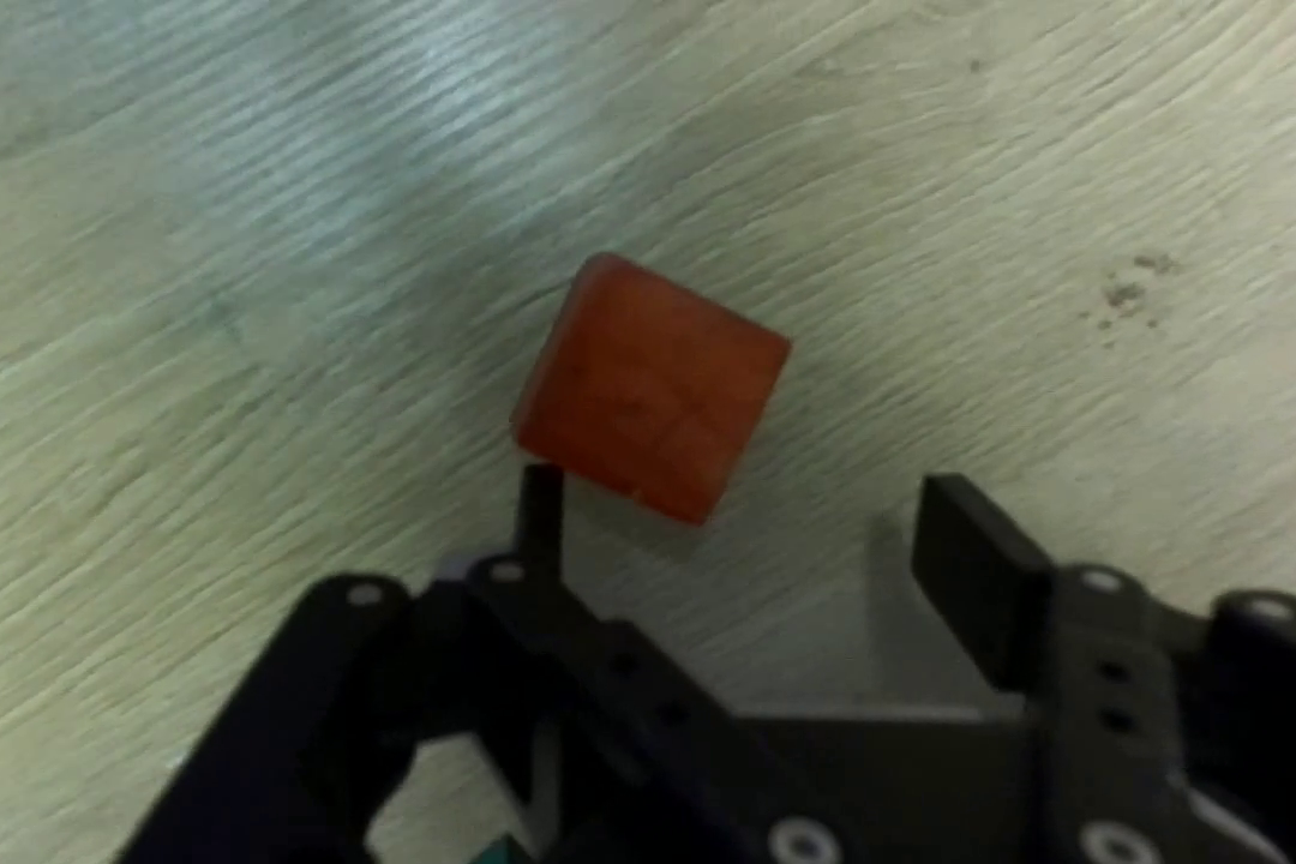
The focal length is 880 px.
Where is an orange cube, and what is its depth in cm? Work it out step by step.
Position in the image: (649, 385)
Edges: (603, 485), (693, 292)
Apparent size = sqrt((693 - 603)**2 + (485 - 292)**2) = 213 px
Real size ~ 3.9 cm
Distance = focal length * real size / apparent size = 880 * 3.9 / 213 = 16.1 cm
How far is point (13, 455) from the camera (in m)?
0.185
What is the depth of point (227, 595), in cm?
19.2
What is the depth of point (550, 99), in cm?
18.6
